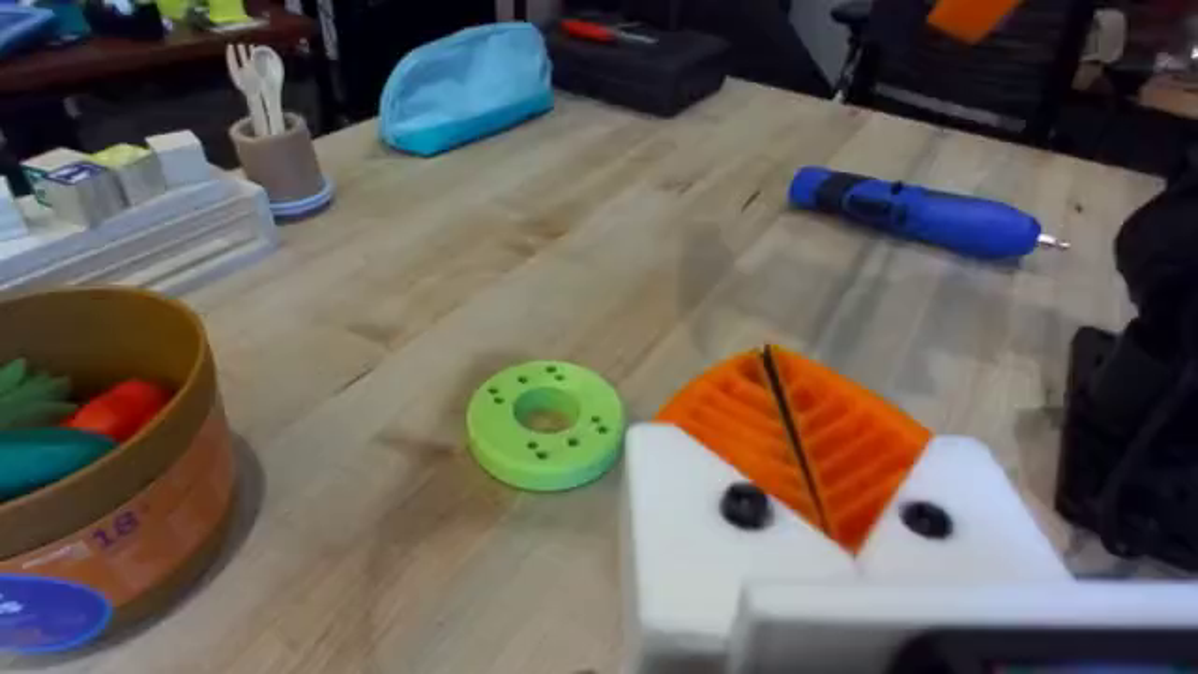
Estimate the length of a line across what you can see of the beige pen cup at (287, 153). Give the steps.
True span ≈ 5.6 cm
Edges: (243, 168), (312, 145)
Span in the image = √((312 − 243)² + (168 − 145)²) = 73 px
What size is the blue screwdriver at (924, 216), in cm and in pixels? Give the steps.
True span ≈ 24.9 cm
Edges: (790, 189), (1067, 245)
Span in the image = √((1067 − 790)² + (245 − 189)²) = 283 px
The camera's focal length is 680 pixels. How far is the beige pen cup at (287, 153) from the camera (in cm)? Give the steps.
Depth = focal length × true span / span in the image = 680 × 5.6 / 73 = 52.2 cm
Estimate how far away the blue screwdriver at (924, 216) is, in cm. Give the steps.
Depth = focal length × true span / span in the image = 680 × 24.9 / 283 = 59.8 cm
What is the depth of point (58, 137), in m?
1.247
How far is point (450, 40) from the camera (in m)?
0.675
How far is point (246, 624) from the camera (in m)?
0.294
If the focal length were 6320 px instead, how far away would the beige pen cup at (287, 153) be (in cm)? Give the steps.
Depth = focal length × true span / span in the image = 6320 × 5.6 / 73 = 484.8 cm
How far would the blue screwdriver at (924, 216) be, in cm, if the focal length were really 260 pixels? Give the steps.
Depth = focal length × true span / span in the image = 260 × 24.9 / 283 = 22.9 cm
